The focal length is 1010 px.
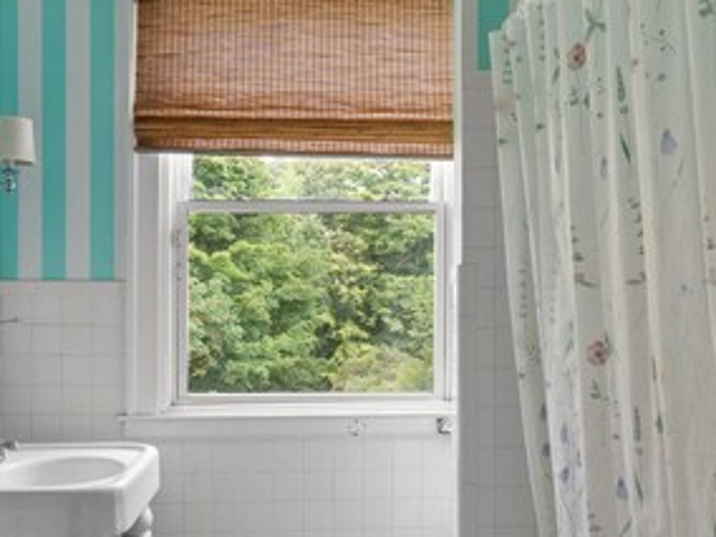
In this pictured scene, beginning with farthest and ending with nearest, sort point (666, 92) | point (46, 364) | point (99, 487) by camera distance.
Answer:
point (46, 364)
point (99, 487)
point (666, 92)

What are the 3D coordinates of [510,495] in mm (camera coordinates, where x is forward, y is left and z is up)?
(2584, -389, -583)

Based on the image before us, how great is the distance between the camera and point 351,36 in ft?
11.2

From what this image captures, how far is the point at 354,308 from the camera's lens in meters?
3.51

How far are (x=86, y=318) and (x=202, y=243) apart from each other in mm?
471

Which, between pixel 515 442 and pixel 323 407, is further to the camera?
pixel 323 407

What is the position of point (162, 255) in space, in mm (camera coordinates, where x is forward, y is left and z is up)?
(3436, 672, 42)

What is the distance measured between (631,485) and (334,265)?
1.92 metres

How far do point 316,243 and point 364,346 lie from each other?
0.40 meters

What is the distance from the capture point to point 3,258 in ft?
11.0

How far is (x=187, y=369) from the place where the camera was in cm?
347

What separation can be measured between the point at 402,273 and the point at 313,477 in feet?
2.52

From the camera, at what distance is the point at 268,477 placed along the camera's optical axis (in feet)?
11.0

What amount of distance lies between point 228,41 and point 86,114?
0.54m

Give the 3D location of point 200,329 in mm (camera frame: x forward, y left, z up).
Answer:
(3480, 550, -212)

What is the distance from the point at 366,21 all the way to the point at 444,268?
2.89 feet

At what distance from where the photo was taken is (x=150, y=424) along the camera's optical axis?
332cm

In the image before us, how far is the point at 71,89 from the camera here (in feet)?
11.1

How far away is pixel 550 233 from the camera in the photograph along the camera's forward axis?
2125 millimetres

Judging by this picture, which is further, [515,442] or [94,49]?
[94,49]

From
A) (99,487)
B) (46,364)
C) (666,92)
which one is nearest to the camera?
(666,92)

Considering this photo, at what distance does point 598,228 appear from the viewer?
1865 millimetres
